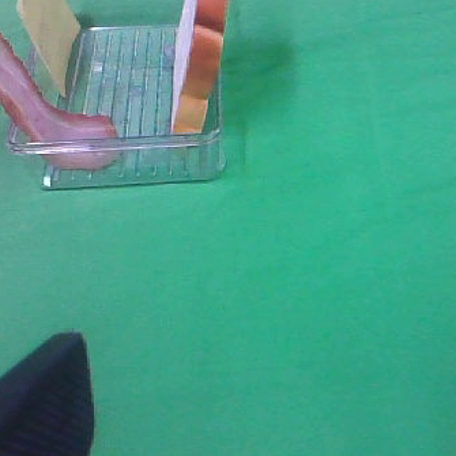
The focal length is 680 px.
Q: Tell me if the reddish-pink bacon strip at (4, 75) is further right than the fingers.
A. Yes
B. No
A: B
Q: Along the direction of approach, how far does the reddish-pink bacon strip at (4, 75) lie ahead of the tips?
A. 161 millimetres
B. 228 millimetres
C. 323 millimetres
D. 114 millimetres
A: C
